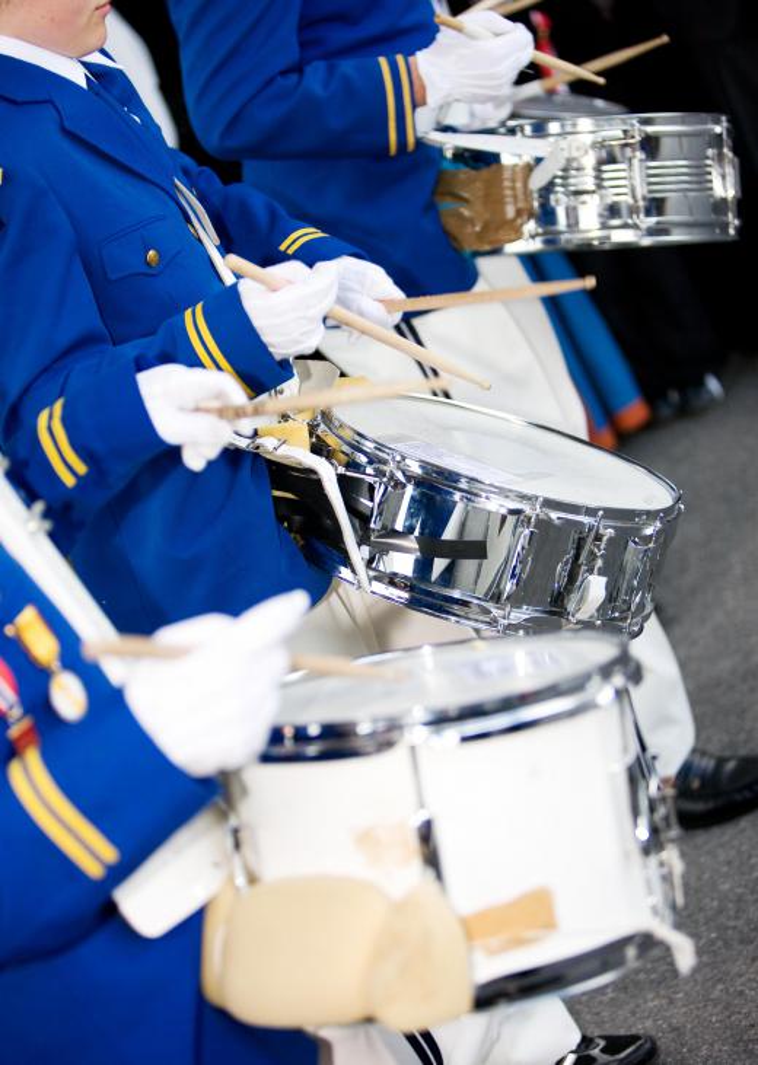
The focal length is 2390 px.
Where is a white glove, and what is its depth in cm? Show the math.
Pixel: (216, 685)
Opposite edges: (162, 751), (295, 592)
Apparent span = sqrt((295 - 162)^2 + (751 - 592)^2) = 207 px
Actual span ≈ 17.0 cm
Distance = focal length * actual span / apparent span = 2390 * 17.0 / 207 = 196.3 cm
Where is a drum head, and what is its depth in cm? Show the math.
Pixel: (448, 691)
Opposite edges: (276, 726), (628, 656)
Apparent span = sqrt((628 - 276)^2 + (726 - 656)^2) = 359 px
Actual span ≈ 31.0 cm
Distance = focal length * actual span / apparent span = 2390 * 31.0 / 359 = 206.4 cm
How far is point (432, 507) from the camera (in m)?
2.489
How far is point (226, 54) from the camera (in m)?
3.143
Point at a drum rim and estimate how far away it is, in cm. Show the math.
Pixel: (489, 488)
Opposite edges: (317, 427), (678, 509)
Apparent span = sqrt((678 - 317)^2 + (509 - 427)^2) = 370 px
Actual span ≈ 38.5 cm
Distance = focal length * actual span / apparent span = 2390 * 38.5 / 370 = 248.7 cm
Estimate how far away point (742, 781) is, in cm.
339.2
